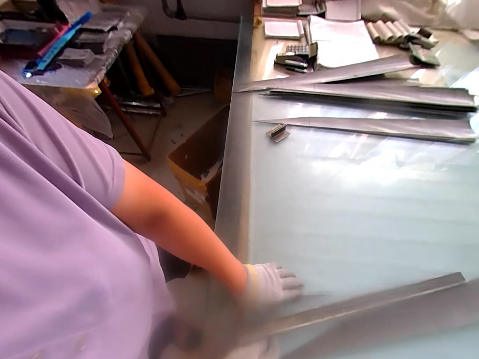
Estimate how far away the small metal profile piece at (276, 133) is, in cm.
71.7
